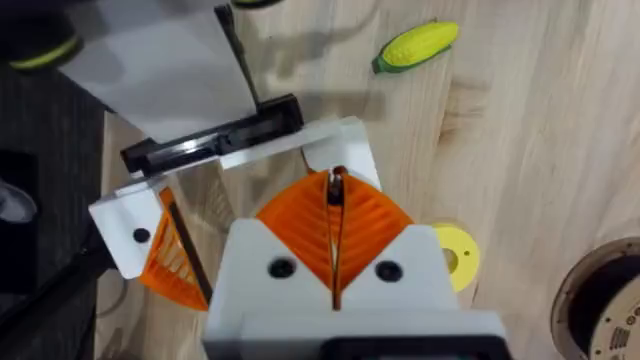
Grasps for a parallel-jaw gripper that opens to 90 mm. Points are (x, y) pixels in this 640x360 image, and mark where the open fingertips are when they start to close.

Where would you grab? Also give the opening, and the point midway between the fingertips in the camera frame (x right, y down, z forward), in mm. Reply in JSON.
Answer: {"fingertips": [[403, 21], [423, 72]], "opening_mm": 57, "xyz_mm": [94, -134, 384]}

